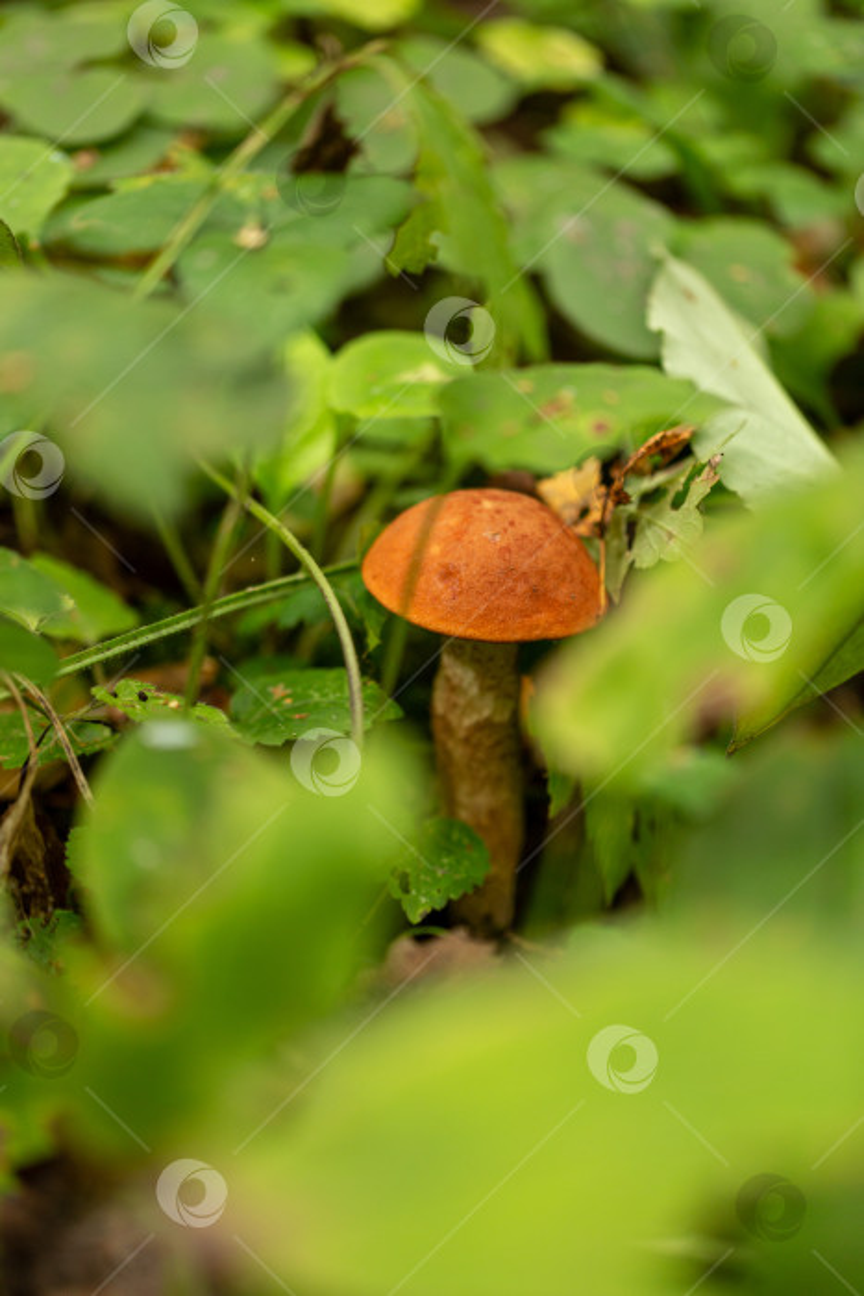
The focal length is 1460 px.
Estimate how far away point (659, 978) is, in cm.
18.9
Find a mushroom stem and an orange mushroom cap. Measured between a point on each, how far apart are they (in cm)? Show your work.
Mushroom stem: at (483, 765), depth ≈ 38.1 cm
Orange mushroom cap: at (485, 569), depth ≈ 33.6 cm
Offset across the image ≈ 4.9 cm
Depth offset = 38.1 - 33.6 = 4.5 cm
Total distance = √(offset across the image² + depth offset²) = √(4.9² + 4.5²) = 6.7 cm
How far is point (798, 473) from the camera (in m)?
0.364
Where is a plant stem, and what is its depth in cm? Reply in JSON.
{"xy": [187, 621], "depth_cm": 33.3}
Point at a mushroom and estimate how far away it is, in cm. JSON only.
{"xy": [485, 623], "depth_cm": 33.4}
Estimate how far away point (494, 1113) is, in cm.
18.6
